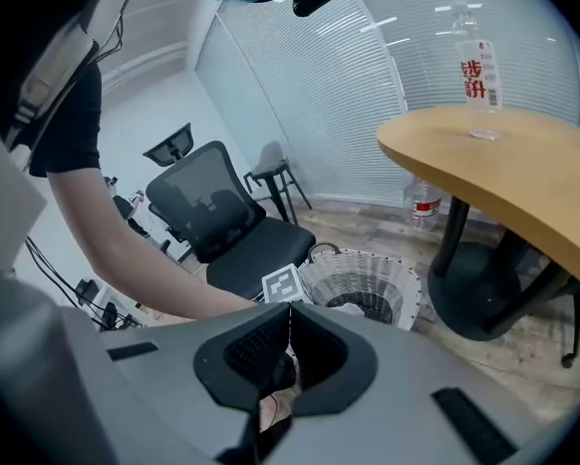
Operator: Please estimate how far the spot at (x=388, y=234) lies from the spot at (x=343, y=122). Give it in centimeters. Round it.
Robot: 89cm
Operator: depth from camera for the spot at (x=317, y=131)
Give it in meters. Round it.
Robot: 1.14m
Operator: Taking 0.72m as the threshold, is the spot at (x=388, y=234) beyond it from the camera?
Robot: yes
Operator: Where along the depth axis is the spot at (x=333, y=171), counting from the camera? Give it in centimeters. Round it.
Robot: 132cm
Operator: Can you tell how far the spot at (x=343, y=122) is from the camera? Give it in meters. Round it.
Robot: 0.93m
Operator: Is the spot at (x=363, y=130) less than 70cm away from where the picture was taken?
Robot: no
